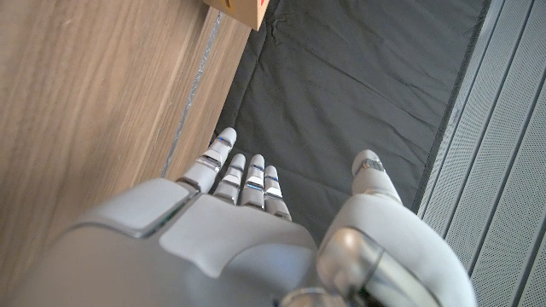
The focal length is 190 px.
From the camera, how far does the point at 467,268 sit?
3.754 feet

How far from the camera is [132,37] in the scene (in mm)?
184

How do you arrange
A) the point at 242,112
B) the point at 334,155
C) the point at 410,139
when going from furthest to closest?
the point at 410,139, the point at 334,155, the point at 242,112

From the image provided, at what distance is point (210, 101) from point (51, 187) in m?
0.353

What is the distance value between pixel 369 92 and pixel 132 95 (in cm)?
73.7

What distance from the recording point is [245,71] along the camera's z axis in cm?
62.9

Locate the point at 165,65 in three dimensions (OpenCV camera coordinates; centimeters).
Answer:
(-14.6, -11.6, 25.1)

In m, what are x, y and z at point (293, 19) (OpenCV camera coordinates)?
(0.057, -0.448, 0.651)

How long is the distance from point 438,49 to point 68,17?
106.2 centimetres

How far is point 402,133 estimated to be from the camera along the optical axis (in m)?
0.745

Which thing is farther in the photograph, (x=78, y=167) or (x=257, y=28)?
(x=257, y=28)

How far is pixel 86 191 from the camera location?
19.7 centimetres

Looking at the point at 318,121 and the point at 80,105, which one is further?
the point at 318,121

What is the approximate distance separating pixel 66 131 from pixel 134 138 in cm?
8.6

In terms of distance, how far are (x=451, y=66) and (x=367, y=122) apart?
0.440m

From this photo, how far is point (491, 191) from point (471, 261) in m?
0.421

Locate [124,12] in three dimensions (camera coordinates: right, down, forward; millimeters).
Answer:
(-133, -120, 167)

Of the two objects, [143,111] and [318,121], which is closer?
[143,111]

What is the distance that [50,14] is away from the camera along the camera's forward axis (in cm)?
11.9

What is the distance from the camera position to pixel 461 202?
1.303m

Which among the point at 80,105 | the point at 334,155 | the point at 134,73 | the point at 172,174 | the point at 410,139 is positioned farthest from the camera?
the point at 410,139

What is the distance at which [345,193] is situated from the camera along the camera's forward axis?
713 mm

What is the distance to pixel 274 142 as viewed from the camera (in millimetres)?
658
